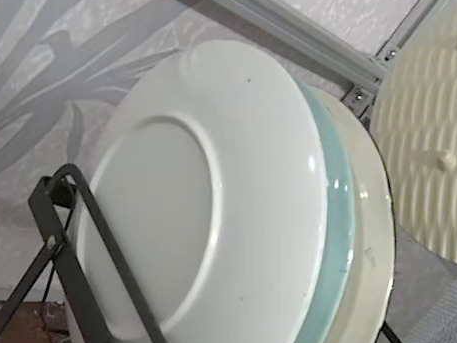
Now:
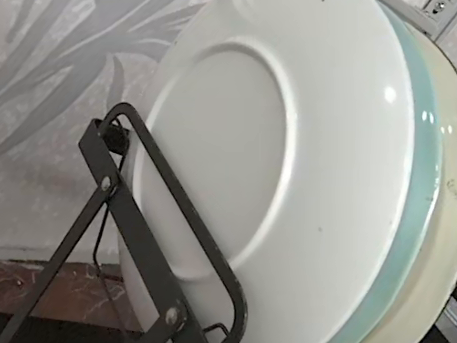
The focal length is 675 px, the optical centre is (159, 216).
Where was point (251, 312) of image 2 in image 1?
out of view
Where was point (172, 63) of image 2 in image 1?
[115, 128]
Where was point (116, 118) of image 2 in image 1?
[64, 177]
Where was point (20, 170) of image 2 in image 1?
out of view
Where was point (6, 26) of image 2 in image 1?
out of view
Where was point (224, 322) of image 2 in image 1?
out of view
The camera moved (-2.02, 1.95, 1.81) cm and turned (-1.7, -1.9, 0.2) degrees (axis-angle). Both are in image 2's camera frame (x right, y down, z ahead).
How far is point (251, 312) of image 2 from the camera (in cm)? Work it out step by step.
In image 1: out of view, so can't triangulate
Estimated depth ≈ 29.6 cm
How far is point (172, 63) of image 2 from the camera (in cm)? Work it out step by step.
In image 1: (115, 128)
Lens distortion: small, but non-square pixels can throw off triangulation
Estimated depth ≈ 36.5 cm
